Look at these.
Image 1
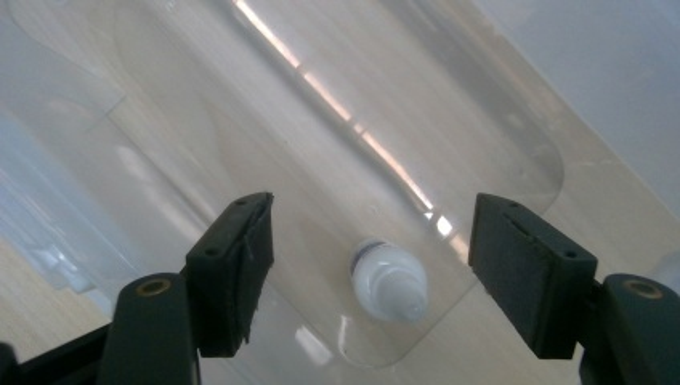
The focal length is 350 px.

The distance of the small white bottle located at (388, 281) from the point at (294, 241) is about 60 mm.
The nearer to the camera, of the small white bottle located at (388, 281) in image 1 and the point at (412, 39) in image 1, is the small white bottle located at (388, 281) in image 1.
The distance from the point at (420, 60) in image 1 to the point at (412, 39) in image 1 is 13 mm.
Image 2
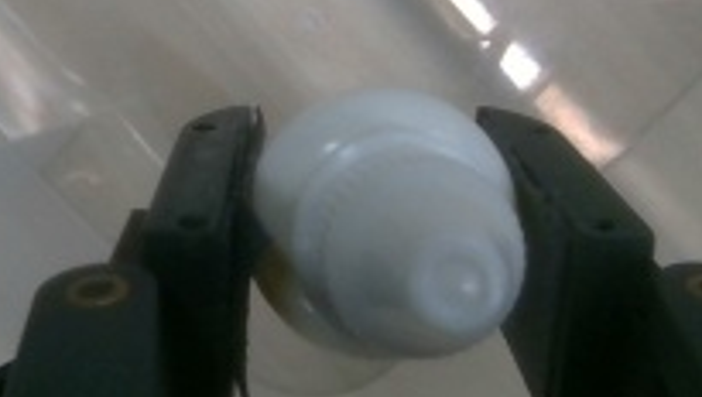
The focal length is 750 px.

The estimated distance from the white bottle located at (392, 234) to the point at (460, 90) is 110 mm.
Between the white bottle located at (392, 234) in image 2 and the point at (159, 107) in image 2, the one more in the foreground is the white bottle located at (392, 234) in image 2.
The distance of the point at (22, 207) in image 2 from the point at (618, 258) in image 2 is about 141 mm.
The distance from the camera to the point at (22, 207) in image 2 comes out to 172 mm.
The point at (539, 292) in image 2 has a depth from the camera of 84 mm.
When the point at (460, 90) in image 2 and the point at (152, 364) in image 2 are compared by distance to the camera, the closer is the point at (152, 364) in image 2.
